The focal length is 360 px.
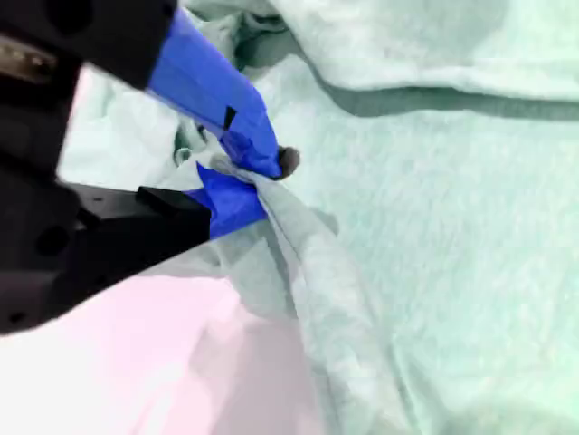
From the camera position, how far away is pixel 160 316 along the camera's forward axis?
158 millimetres

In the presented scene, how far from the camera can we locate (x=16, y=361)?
0.194m

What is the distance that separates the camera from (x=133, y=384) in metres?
0.150

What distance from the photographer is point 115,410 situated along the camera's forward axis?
0.148 m
